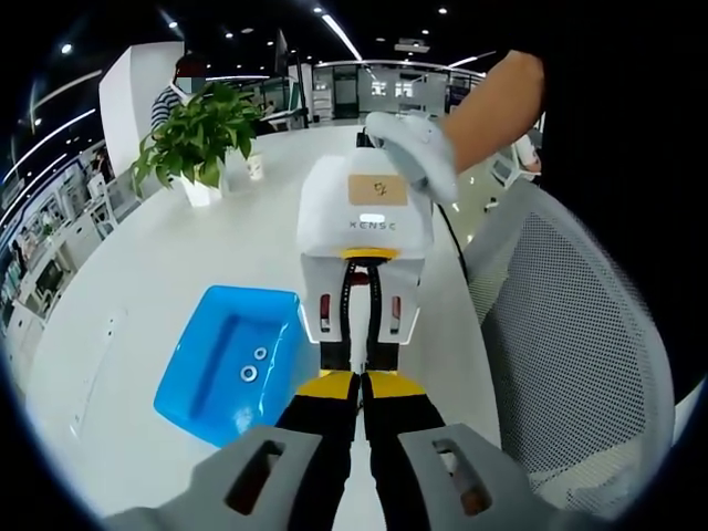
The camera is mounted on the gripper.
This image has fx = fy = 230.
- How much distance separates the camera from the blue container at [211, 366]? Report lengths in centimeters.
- 21.3 cm
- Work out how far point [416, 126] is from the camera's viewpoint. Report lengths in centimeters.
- 9.2 cm
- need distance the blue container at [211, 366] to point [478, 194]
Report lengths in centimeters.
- 279.5 cm
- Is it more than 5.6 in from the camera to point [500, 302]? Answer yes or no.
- yes
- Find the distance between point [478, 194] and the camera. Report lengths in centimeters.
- 234.3 cm
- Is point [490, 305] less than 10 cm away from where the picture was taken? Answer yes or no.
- no
